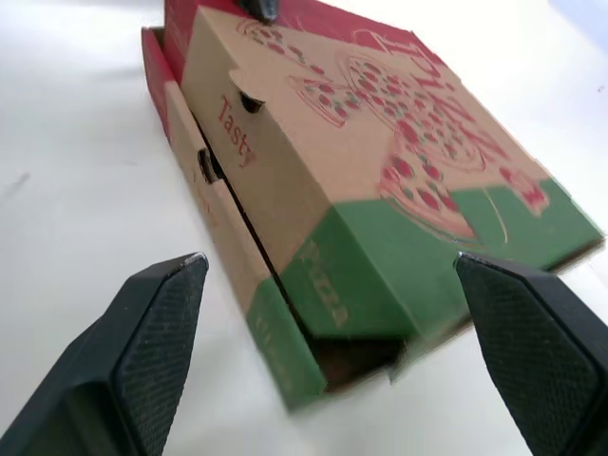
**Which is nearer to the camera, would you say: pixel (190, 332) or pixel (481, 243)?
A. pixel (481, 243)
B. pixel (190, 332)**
B

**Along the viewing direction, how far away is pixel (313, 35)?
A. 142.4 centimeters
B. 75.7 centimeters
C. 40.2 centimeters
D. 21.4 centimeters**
D

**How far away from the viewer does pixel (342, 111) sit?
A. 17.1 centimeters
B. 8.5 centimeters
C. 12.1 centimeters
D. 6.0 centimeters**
A

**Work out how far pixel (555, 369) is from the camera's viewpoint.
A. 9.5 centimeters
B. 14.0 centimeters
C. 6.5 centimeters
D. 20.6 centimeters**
C

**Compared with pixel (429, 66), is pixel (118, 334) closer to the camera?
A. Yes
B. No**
A

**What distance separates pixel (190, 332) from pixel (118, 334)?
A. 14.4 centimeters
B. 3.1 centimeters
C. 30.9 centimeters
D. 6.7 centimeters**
B

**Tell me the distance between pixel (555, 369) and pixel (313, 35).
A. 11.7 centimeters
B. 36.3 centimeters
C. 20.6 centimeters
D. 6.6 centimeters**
C

